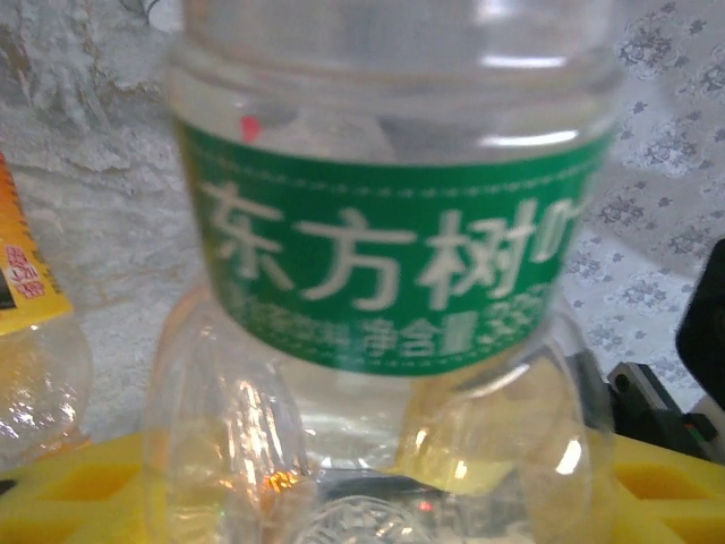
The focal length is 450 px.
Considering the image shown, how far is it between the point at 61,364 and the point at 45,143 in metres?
0.14

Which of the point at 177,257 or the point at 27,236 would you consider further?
the point at 177,257

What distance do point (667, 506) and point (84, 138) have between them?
34.5cm

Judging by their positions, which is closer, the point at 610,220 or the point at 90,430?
the point at 90,430

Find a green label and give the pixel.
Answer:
(385,261)

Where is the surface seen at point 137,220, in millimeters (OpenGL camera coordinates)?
(-160, 36, -308)

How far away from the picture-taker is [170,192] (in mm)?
331

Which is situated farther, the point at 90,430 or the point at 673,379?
the point at 673,379

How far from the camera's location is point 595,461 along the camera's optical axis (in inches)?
2.72

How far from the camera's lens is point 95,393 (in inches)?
10.54

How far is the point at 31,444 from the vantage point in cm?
20.8

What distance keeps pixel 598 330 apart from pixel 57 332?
24.97 inches

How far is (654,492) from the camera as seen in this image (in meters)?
0.07

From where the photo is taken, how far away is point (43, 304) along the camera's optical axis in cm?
20.6

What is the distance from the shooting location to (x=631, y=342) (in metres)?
0.61

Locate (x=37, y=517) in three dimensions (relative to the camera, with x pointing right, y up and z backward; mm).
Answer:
(-43, -32, -58)

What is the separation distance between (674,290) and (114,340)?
0.62 metres

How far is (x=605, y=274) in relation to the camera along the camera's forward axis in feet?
1.95
